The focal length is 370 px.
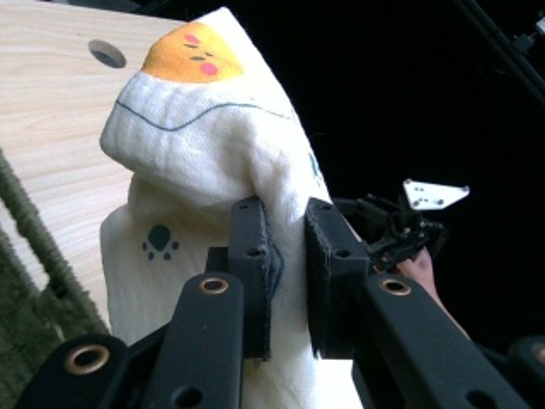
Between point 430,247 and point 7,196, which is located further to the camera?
point 430,247

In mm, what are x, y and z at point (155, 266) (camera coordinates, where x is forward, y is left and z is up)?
(135, 44, -23)

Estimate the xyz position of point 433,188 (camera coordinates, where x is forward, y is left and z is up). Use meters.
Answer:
(0.499, -0.211, 0.021)

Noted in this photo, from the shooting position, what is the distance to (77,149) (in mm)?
356

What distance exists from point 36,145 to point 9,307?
0.553 ft

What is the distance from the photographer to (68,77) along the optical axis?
0.398m

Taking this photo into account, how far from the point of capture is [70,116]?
37.1 centimetres

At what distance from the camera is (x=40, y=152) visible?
32.5 cm

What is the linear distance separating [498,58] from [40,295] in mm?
1292

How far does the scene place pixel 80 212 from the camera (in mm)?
323

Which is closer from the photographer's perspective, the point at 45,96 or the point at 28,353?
the point at 28,353

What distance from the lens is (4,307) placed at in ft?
0.735

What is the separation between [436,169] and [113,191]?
1138 mm

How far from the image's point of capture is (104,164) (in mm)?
369

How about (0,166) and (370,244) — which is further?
(370,244)

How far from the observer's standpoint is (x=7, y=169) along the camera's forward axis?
17.4 cm

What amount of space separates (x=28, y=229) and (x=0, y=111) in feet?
0.723

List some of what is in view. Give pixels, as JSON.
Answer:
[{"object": "printed cloth", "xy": [203, 145]}]
